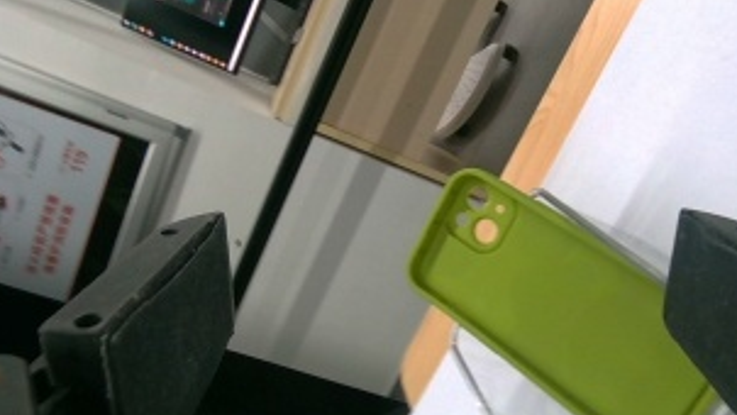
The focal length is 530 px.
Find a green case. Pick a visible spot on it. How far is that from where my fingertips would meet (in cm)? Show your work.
Where the fingertips would meet: at (439, 241), depth ≈ 11.4 cm
Green case: at (521, 274), depth ≈ 26.7 cm
Forward = object depth − fingertip depth = 26.7 − 11.4 = 15.3 cm
Right of the fingertips ≈ 5.4 cm
Down from the fingertips ≈ 2.7 cm
Distance = √(forward² + right² + down²) = √(15.3² + 5.4² + 2.7²) = 16.4 cm
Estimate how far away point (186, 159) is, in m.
1.317
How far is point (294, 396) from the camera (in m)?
1.336
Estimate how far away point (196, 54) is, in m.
1.666
